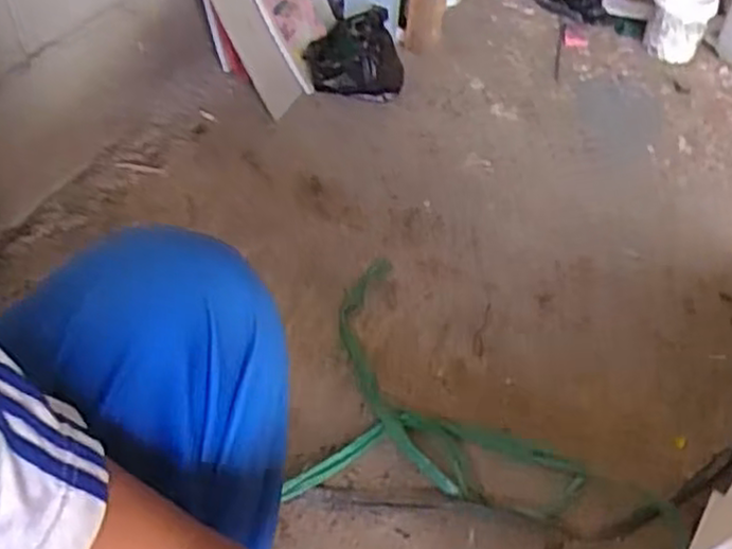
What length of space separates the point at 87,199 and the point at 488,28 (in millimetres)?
820

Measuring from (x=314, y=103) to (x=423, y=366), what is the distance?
1.793ft

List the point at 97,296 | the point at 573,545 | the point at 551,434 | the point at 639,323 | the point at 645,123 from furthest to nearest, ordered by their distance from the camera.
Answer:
the point at 645,123
the point at 639,323
the point at 551,434
the point at 573,545
the point at 97,296

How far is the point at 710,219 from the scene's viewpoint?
1.181m

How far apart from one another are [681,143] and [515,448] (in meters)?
0.690

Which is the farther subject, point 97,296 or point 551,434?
point 551,434

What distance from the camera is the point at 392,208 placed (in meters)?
1.194

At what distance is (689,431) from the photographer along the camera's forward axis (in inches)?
37.01

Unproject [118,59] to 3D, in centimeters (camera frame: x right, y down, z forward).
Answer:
(-34.6, -30.2, 113.7)

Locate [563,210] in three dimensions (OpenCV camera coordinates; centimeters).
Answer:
(31.2, -10.1, 120.0)

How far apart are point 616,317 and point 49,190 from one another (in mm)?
789

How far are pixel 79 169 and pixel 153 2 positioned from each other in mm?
270

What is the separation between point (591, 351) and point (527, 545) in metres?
0.303

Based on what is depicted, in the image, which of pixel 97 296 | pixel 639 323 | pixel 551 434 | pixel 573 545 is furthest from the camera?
pixel 639 323

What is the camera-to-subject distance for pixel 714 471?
0.898m

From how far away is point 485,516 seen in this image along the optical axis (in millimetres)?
855

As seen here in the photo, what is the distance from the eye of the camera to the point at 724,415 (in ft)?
3.127

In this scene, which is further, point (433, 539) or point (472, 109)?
point (472, 109)

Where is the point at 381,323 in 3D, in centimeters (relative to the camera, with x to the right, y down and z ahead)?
(2.2, 6.5, 102.6)

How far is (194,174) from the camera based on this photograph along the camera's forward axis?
4.174ft

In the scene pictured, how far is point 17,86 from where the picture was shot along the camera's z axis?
1006 mm

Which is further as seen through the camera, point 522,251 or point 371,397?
point 522,251

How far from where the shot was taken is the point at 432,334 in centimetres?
102.8
